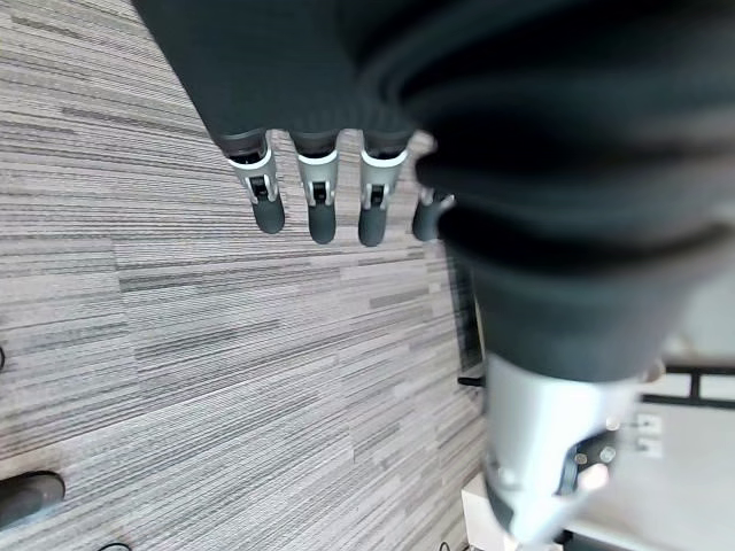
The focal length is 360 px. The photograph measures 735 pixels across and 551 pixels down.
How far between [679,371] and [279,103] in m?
1.444

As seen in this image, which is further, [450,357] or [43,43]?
[450,357]

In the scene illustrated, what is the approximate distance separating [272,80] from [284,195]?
809 millimetres

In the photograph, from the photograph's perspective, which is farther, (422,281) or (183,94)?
(422,281)

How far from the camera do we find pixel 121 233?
591 mm

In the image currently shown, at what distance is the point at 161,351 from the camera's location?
0.626 m

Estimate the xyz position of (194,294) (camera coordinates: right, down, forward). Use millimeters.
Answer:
(-341, -6, 672)

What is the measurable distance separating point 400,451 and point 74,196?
974mm

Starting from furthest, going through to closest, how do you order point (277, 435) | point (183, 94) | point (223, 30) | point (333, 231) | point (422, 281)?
point (422, 281)
point (277, 435)
point (183, 94)
point (333, 231)
point (223, 30)

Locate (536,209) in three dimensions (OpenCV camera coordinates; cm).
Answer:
(2.8, -1.5, 6.4)

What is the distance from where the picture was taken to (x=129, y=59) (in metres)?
0.612

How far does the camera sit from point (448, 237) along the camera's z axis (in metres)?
0.084

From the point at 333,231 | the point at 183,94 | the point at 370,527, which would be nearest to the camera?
the point at 333,231

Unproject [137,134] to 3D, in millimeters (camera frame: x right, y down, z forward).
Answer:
(-411, -278, 615)

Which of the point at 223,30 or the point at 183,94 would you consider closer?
the point at 223,30

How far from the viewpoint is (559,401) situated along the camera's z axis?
0.099m

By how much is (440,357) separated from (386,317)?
0.325 meters

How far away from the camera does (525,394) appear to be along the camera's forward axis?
10.3 centimetres

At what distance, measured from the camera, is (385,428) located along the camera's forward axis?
1043mm

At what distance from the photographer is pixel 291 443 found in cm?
81.1

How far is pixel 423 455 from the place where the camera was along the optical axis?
3.839 ft

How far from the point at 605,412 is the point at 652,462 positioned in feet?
7.135

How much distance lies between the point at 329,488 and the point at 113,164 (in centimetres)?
80.2
